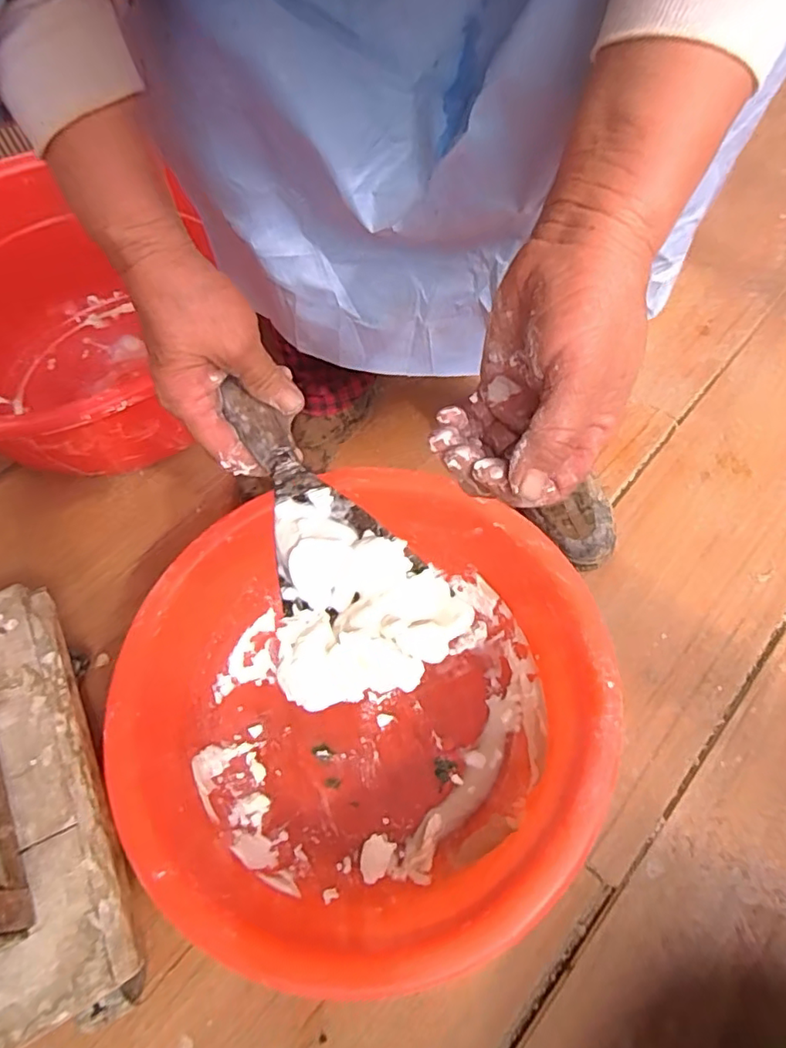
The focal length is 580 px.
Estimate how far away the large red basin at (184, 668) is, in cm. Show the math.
Edges: (360, 467), (360, 999)
Real span ≈ 44.5 cm
Span in the image = 999 - 467 = 532 px
Depth = focal length × real span / span in the image = 580 × 44.5 / 532 = 48.5 cm
